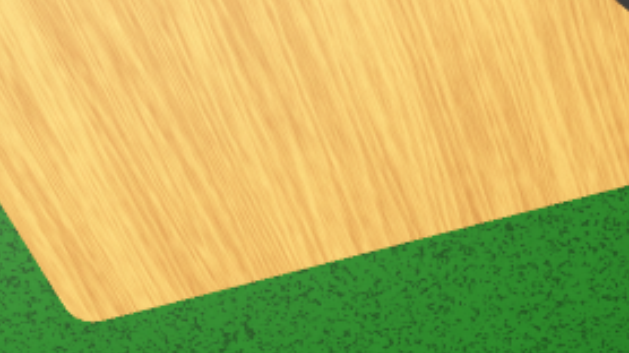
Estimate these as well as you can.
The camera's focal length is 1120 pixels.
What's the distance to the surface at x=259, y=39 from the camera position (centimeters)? roughly 42.7 cm
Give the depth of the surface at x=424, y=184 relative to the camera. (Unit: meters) roughly 0.457 m
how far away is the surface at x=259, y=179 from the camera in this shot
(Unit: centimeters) roughly 46.1 cm
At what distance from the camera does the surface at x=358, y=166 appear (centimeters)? roughly 45.4 cm
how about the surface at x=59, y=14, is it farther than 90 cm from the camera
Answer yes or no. no
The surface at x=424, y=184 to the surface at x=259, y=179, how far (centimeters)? roughly 6.8 cm
